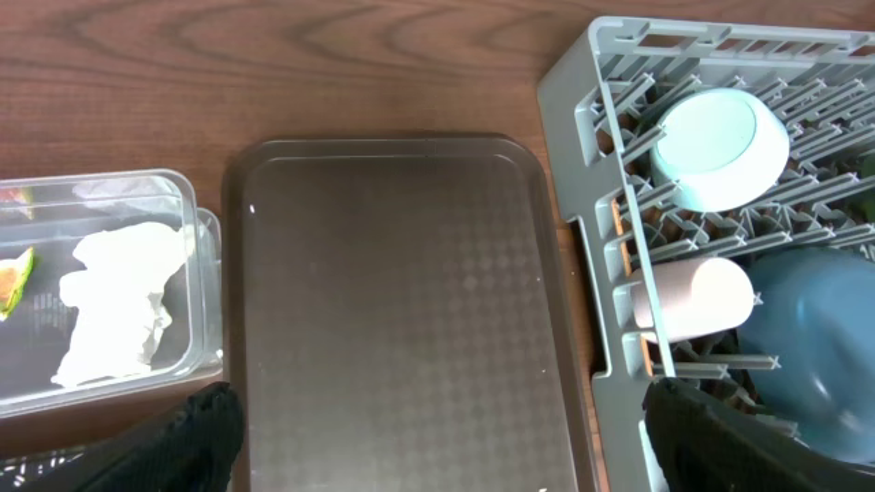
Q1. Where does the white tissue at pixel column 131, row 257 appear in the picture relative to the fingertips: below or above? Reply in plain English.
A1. In the picture, the white tissue at pixel column 131, row 257 is above the fingertips.

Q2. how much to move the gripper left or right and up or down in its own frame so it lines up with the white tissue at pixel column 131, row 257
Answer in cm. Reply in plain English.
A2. It's 23.0 cm left and 7.9 cm down.

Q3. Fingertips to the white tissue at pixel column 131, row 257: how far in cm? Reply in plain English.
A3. I'd put it at 32.7 cm.

